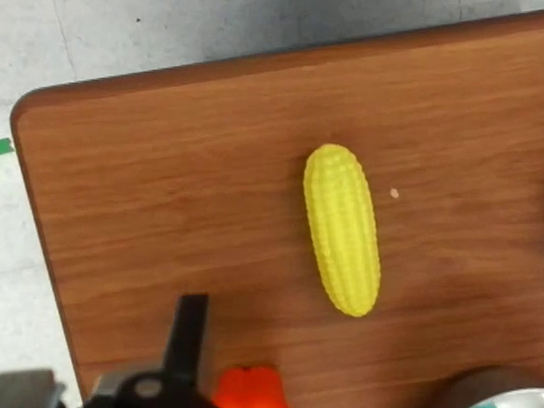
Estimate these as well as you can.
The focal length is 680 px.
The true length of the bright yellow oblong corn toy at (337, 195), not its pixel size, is 0.093 m.
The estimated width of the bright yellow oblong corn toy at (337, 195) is 0.033 m.
